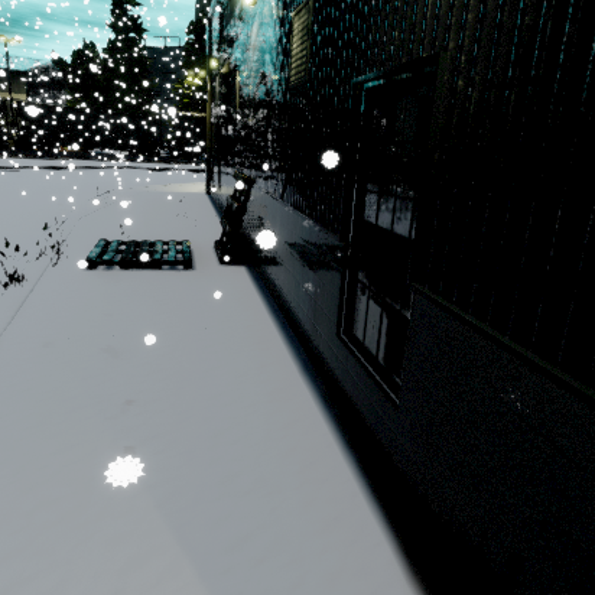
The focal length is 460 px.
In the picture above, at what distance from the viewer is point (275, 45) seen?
7607 mm

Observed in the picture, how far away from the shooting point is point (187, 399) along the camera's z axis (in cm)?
494

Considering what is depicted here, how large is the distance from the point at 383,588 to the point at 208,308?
527 centimetres

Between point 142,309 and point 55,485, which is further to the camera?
point 142,309

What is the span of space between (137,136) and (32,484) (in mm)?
49543

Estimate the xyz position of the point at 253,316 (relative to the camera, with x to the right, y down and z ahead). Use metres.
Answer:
(-0.66, 0.29, 7.29)

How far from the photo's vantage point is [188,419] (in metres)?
4.59

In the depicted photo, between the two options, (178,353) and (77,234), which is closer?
(178,353)

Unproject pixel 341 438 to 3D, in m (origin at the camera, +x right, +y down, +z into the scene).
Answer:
(0.43, 1.31, 4.39)

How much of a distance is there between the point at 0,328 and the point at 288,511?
4.84 meters

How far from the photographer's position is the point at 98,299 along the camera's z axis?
7676 millimetres

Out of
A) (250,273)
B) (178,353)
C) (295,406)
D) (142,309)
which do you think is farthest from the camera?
(250,273)

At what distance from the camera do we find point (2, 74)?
826 cm

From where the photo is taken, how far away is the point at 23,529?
333 cm

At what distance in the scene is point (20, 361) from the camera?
220 inches

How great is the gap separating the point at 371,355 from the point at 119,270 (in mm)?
6536

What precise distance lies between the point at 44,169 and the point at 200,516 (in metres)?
33.2

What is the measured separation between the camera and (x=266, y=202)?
8.60 metres

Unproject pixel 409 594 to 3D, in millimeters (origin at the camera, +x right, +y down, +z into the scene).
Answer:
(701, 1824, 2905)

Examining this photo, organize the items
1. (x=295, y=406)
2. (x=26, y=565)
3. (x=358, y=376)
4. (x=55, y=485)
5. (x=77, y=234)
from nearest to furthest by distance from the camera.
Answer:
(x=26, y=565), (x=55, y=485), (x=358, y=376), (x=295, y=406), (x=77, y=234)

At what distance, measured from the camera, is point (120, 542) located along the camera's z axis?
324 cm

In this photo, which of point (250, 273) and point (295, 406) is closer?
point (295, 406)

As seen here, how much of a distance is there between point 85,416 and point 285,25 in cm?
601
